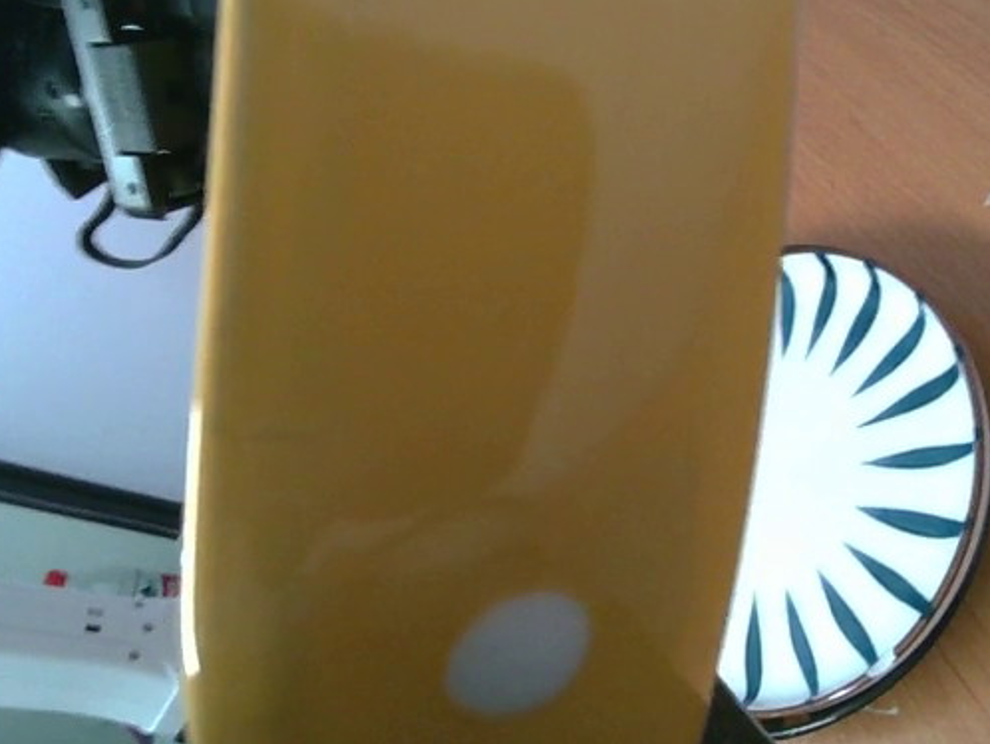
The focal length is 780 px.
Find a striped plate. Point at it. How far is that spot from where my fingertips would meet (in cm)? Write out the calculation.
Where the fingertips would meet: pixel (492, 607), depth: about 9.6 cm
Striped plate: pixel (867, 520), depth: about 29.4 cm
Forward = object depth - fingertip depth = 29.4 - 9.6 = 19.8 cm
Right of the fingertips: about 14.6 cm
Down from the fingertips: about 3.5 cm
Total distance = sqrt(forward^2 + right^2 + down^2) = sqrt(19.8^2 + 14.6^2 + 3.5^2) = 24.8 cm
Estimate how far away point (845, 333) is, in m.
0.33
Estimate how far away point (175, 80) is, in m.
0.20
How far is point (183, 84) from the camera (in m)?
0.20
